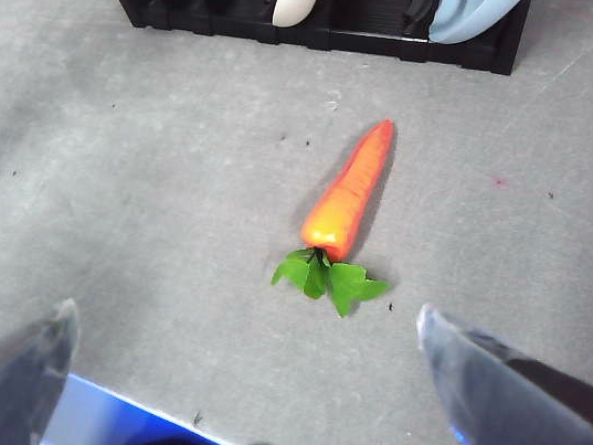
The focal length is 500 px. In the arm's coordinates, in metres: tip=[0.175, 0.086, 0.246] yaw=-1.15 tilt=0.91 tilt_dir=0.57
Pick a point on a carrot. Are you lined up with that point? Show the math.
Carrot: at (346, 193)
Going straight down, the gripper lands at: (316, 436)
Gap right in the picture ~ 0.035 m
Gap up in the picture ~ 0.165 m
Picture right, in the arm's axes = (cos(yaw), sin(yaw)) = (cos(-1.15), sin(-1.15)) = (0.408, -0.913)
Picture up, in the arm's axes = (-sin(yaw), cos(yaw)) = (0.913, 0.408)
Move = gap right * picture right + gap up * picture up = 0.035 * (0.408, -0.913) + 0.165 * (0.913, 0.408) = (0.165, 0.035) m
Goal = tip + move = (0.175, 0.086) + (0.165, 0.035) = (0.340, 0.121) m
Length of the move = sqrt(0.165**2 + 0.035**2) = 0.169 m
Lined up (within 0.02 m)? 0.169 >= 0.02, so no
